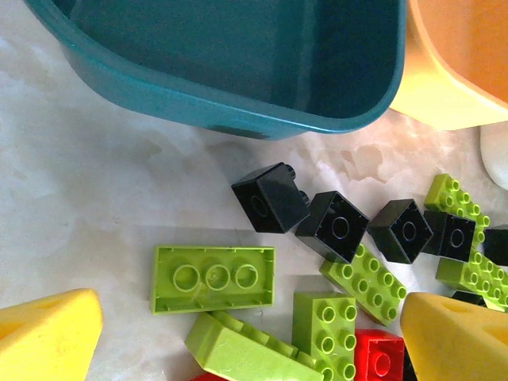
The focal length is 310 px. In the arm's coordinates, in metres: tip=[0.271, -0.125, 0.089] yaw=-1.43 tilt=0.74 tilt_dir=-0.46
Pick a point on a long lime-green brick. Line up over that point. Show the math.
Long lime-green brick: at (213, 278)
Going straight down, the gripper lands at: (188, 279)
Gap right in the picture ≈ 0.013 m
Gap up in the picture ≈ -0.001 m
Picture right, in the arm's axes = (cos(yaw), sin(yaw)) = (cos(-1.43), sin(-1.43)) = (0.140, -0.990)
Picture up, in the arm's axes = (-sin(yaw), cos(yaw)) = (0.990, 0.140)
Move = gap right × picture right + gap up × picture up = 0.013 × (0.140, -0.990) + (-0.001) × (0.990, 0.140) = (0.001, -0.013) m
Target = tip + move = (0.271, -0.125) + (0.001, -0.013) = (0.272, -0.138) m
Length of the move = √(0.001² + (-0.013)²) = 0.013 m
Already lined up (within 0.02 m)? 0.013 < 0.02, so yes
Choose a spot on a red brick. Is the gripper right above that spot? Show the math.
Red brick: at (373, 359)
Going straight down, the gripper lands at: (188, 279)
Gap right in the picture ≈ 0.112 m
Gap up in the picture ≈ -0.052 m
Picture right, in the arm's axes = (cos(yaw), sin(yaw)) = (cos(-1.43), sin(-1.43)) = (0.140, -0.990)
Picture up, in the arm's axes = (-sin(yaw), cos(yaw)) = (0.990, 0.140)
Move = gap right × picture right + gap up × picture up = 0.112 × (0.140, -0.990) + (-0.052) × (0.990, 0.140) = (-0.036, -0.118) m
Target = tip + move = (0.271, -0.125) + (-0.036, -0.118) = (0.235, -0.243) m
Length of the move = √((-0.036)² + (-0.118)²) = 0.123 m
Lined up (within 0.02 m)? 0.123 ≥ 0.02, so no
